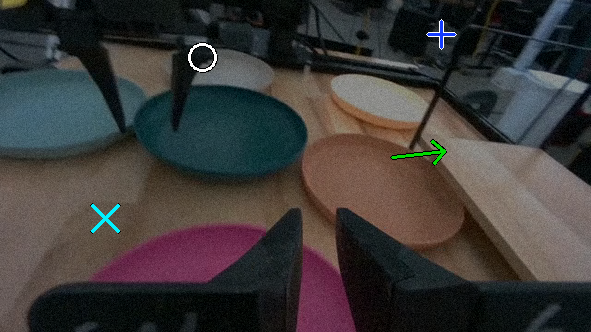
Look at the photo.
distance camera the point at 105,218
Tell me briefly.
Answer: The point at 105,218 sits about 9.9 inches away.
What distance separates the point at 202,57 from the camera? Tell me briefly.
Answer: It's roughly 10.2 inches from the lens.
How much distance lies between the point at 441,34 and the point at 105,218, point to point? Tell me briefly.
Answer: They're about 167.4 inches apart.
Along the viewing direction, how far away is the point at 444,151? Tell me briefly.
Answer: Roughly 14.4 inches.
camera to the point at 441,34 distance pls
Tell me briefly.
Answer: Around 142.9 inches.
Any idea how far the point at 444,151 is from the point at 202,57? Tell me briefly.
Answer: About 11.6 inches, straight-line.
